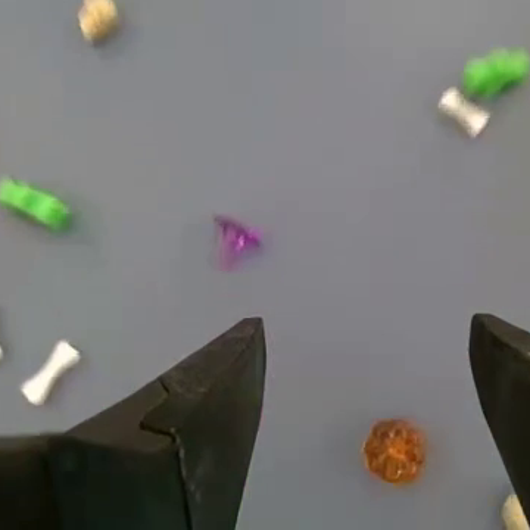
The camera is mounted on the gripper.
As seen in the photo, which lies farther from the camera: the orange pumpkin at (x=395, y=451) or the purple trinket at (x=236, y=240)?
purple trinket
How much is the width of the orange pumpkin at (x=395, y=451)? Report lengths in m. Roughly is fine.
0.02
